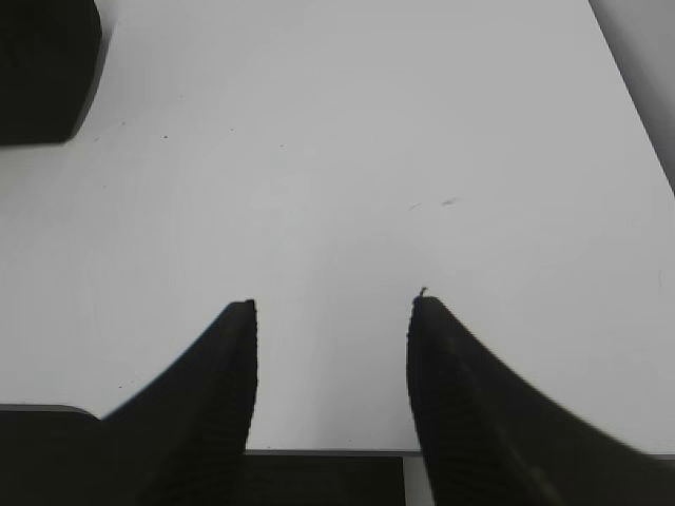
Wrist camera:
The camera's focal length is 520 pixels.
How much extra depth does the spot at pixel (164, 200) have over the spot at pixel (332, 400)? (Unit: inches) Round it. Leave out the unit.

3

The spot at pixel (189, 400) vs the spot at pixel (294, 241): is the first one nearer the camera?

yes

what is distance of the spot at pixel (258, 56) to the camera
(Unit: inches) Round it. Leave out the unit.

19

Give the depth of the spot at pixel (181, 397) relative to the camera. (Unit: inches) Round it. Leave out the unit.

3

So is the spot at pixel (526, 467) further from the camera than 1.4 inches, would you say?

yes

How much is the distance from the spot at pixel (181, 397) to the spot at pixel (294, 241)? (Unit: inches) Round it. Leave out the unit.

11

